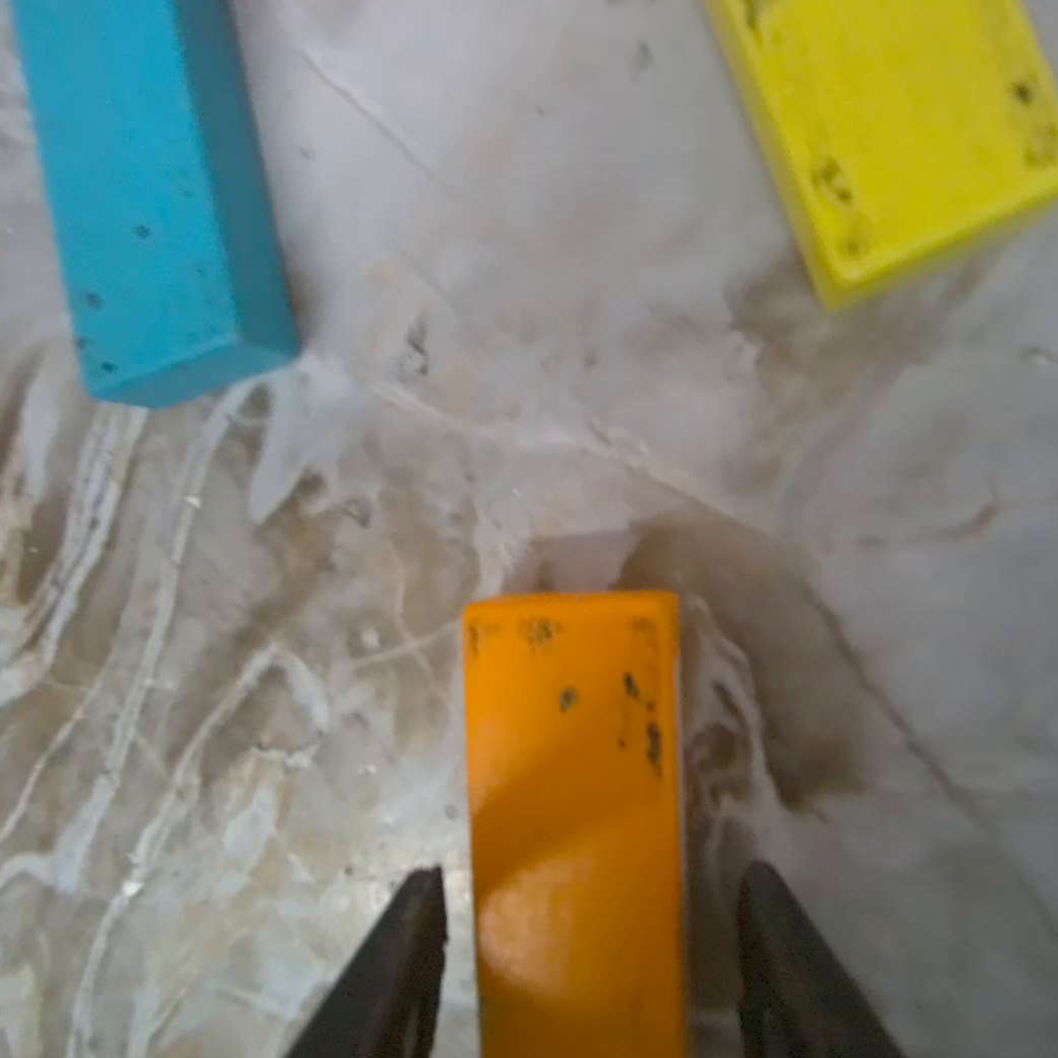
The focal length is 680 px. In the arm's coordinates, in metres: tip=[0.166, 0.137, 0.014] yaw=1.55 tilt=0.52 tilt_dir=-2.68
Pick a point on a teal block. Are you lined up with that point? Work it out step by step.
Teal block: at (141, 152)
Going straight down, the gripper lands at: (598, 901)
Error right in the image ~ -0.068 m
Error up in the image ~ 0.100 m
Image right, in the arm's axes = (cos(yaw), sin(yaw)) = (cos(1.55), sin(1.55)) = (0.021, 1.000)
Image up, in the arm's axes = (-sin(yaw), cos(yaw)) = (-1.000, 0.021)
Move = error right * image right + error up * image up = -0.068 * (0.021, 1.000) + 0.100 * (-1.000, 0.021) = (-0.101, -0.066) m
New position = tip + move = (0.166, 0.137) + (-0.101, -0.066) = (0.065, 0.071) m
Length of the move = sqrt((-0.101)**2 + (-0.066)**2) = 0.121 m
Lined up (within 0.02 m)? 0.121 >= 0.02, so no
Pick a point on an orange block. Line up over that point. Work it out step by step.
Orange block: at (574, 752)
Going straight down, the gripper lands at: (598, 901)
Error right in the image ~ 0.000 m
Error up in the image ~ 0.023 m
Image right, in the arm's axes = (cos(yaw), sin(yaw)) = (cos(1.55), sin(1.55)) = (0.021, 1.000)
Image up, in the arm's axes = (-sin(yaw), cos(yaw)) = (-1.000, 0.021)
Move = error right * image right + error up * image up = 0.000 * (0.021, 1.000) + 0.023 * (-1.000, 0.021) = (-0.023, 0.000) m
New position = tip + move = (0.166, 0.137) + (-0.023, 0.000) = (0.143, 0.137) m
Length of the move = sqrt((-0.023)**2 + 0.000**2) = 0.023 m
Lined up to begin with (within 0.02 m)? 0.023 >= 0.02, so no
